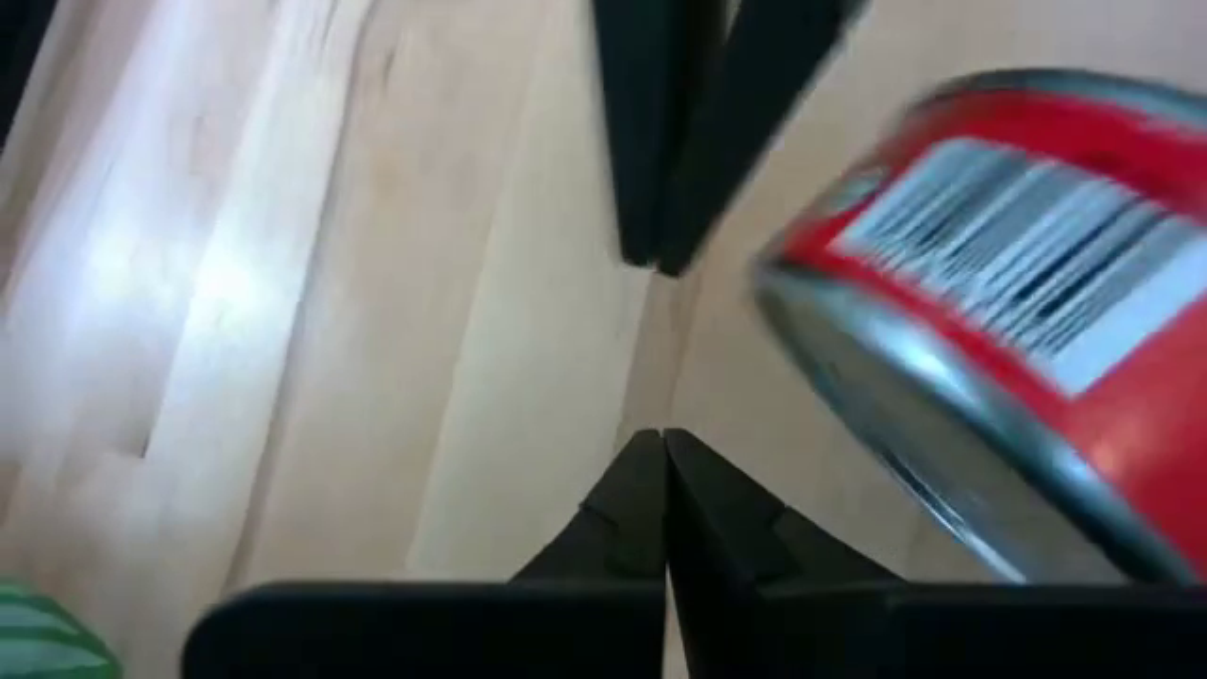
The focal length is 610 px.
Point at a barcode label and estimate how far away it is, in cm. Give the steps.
Position in the image: (1025, 238)
Edges: (911, 170), (1160, 326)
Span in the image = sqrt((1160 - 911)^2 + (326 - 170)^2) = 294 px
True span: about 2.6 cm
Depth = focal length * true span / span in the image = 610 * 2.6 / 294 = 5.4 cm
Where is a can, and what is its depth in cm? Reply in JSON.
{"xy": [983, 280], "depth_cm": 5.5}
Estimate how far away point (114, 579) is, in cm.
16.5
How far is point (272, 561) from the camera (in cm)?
15.5
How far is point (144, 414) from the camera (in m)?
0.173
